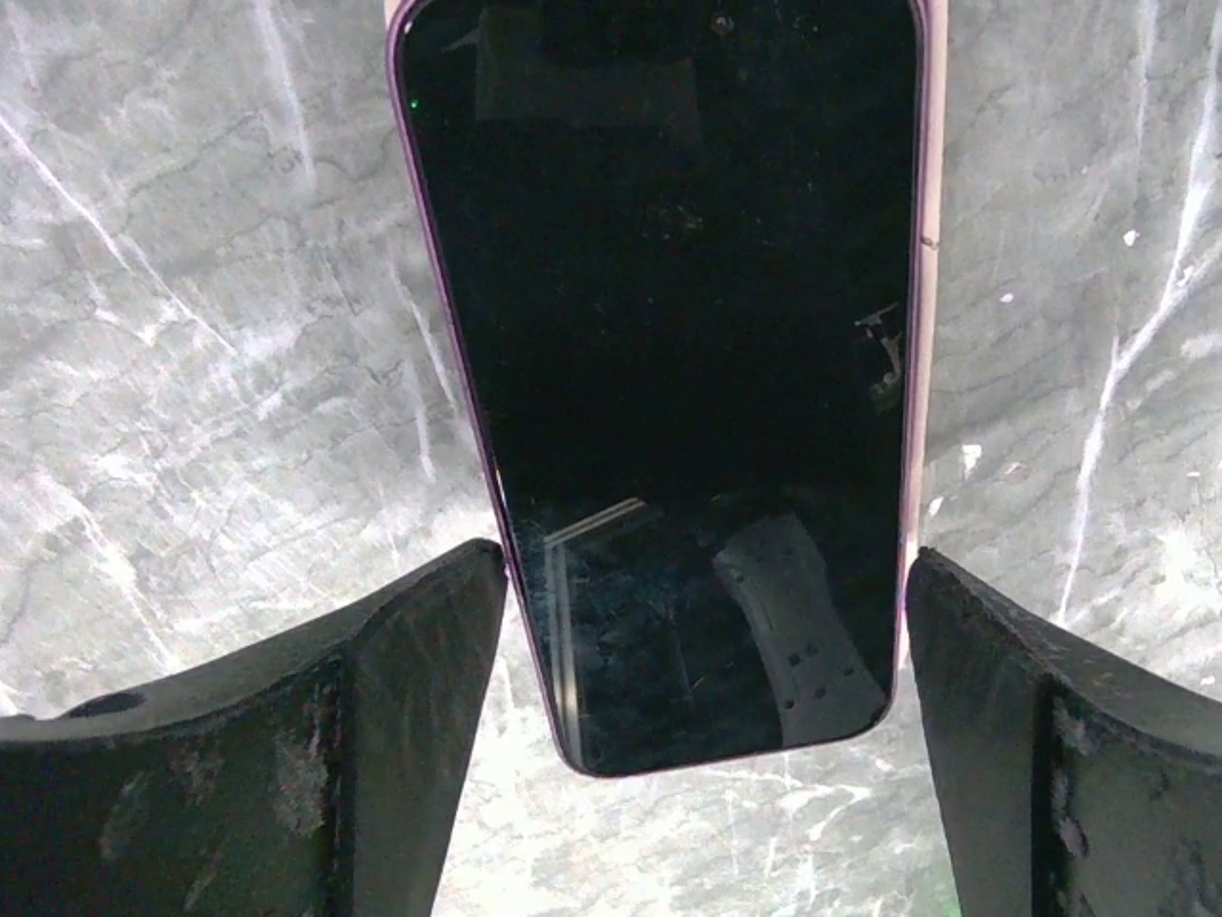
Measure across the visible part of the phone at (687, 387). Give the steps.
True span ≈ 7.3 cm
Edges: (466, 387), (927, 387)
Apparent span = 927 − 466 = 461 px
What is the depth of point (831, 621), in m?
0.15
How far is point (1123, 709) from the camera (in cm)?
7.7
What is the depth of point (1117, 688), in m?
0.08
